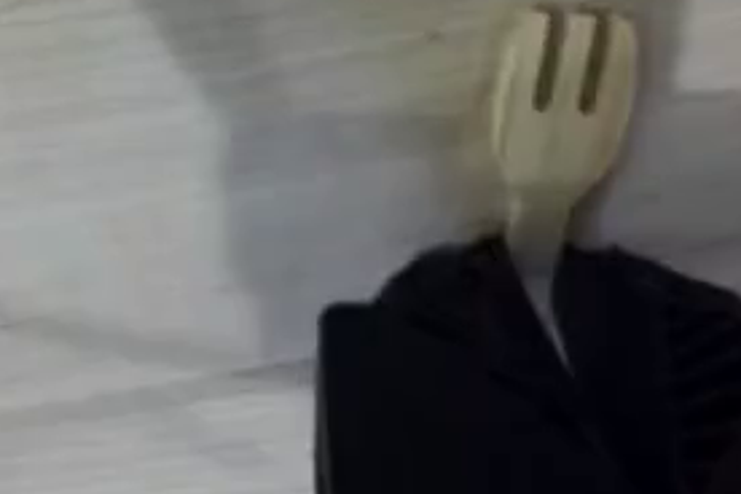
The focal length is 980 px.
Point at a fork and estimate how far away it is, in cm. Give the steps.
Pixel: (557, 130)
Edge pixels: (491, 154), (610, 175)
Size in pixels = sqrt((610 - 491)^2 + (175 - 154)^2) = 121 px
True size ≈ 2.5 cm
Depth = focal length * true size / size in pixels = 980 * 2.5 / 121 = 20.2 cm
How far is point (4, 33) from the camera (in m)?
0.183
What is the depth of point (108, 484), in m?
0.239
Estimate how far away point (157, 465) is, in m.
0.236
